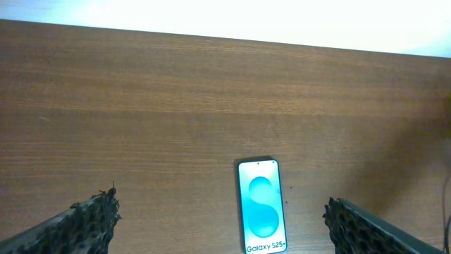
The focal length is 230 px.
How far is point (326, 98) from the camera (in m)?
0.466
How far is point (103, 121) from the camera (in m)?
0.378
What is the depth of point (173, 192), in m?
0.380
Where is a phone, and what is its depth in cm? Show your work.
Location: (258, 176)
Edges: (241, 209), (282, 205)
Size in pixels = √((282 - 241)² + (209 - 205)²) = 41 px
Physical size ≈ 7.4 cm
Depth = focal length · physical size / size in pixels = 230 · 7.4 / 41 = 41.5 cm
